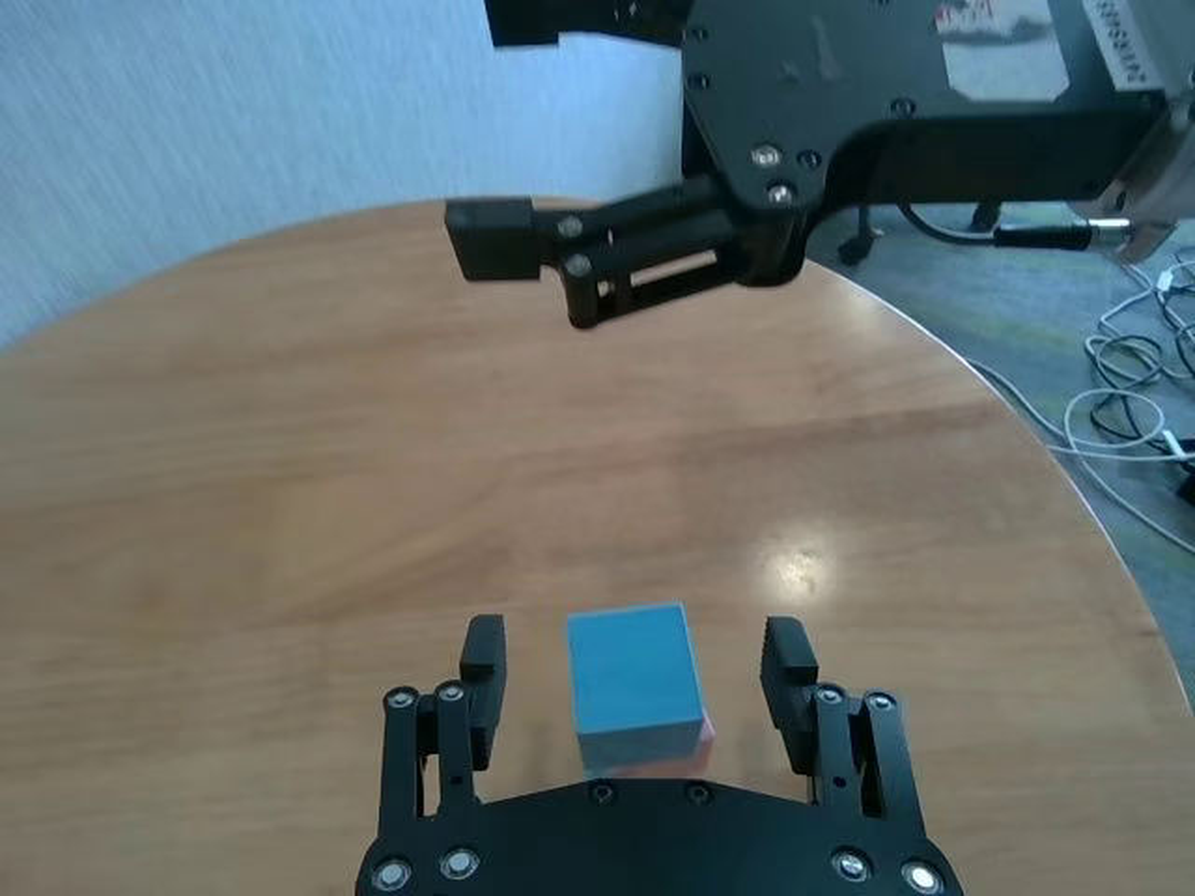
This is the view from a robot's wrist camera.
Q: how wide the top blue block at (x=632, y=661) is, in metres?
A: Somewhere near 0.029 m.
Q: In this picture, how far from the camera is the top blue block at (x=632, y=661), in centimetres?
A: About 17.5 cm.
